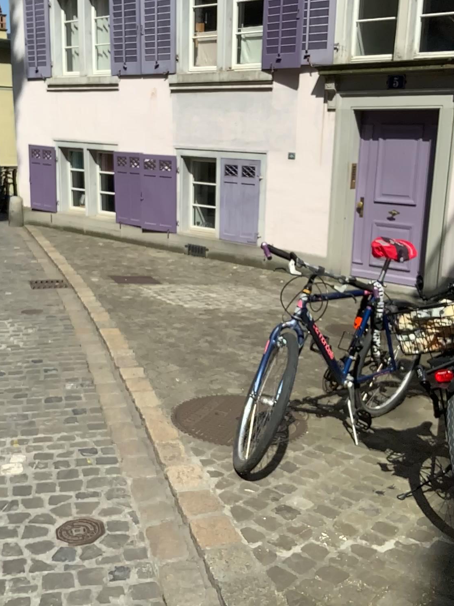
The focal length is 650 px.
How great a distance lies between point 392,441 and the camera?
3.33 metres

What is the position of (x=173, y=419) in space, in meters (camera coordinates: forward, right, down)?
(3.46, -0.28, 0.62)

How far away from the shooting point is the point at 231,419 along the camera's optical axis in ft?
11.4

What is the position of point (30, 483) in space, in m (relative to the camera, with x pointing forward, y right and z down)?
(2.79, -0.84, 0.77)

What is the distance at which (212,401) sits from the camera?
3.72m

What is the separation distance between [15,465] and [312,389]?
175 cm

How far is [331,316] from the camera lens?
315 cm

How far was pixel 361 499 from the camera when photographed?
272 cm

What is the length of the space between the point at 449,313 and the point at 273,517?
1.05 metres

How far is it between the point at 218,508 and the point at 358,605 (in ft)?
2.34

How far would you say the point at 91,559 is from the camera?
2286mm

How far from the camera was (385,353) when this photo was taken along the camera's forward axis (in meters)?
3.31

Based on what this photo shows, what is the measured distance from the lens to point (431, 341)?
250cm

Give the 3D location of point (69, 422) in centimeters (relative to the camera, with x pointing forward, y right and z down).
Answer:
(347, -83, 64)

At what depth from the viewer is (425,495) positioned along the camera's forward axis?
2.81 meters
